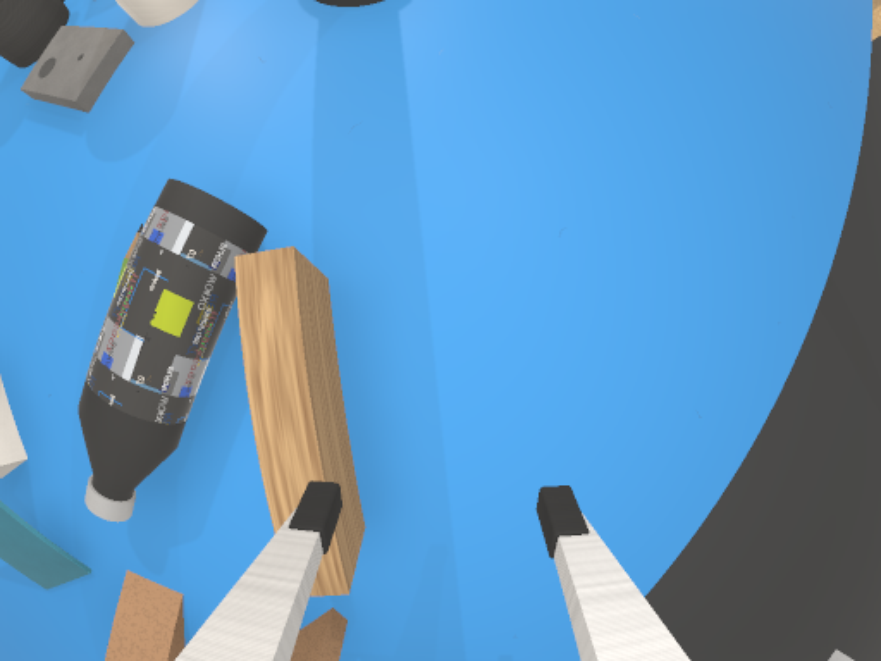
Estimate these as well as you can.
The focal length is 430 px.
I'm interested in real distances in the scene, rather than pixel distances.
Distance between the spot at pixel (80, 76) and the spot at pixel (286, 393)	30.0 cm
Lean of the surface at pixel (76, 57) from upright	89 deg
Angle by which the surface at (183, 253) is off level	23 deg
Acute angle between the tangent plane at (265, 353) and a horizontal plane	0 deg
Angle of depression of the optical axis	85 deg
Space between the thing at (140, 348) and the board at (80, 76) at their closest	14.9 cm
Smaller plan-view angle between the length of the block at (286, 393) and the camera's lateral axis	82 deg
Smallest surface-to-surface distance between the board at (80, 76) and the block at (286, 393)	22.5 cm
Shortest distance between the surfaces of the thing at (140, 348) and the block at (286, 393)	1.3 cm
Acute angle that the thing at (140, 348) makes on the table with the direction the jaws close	66 deg
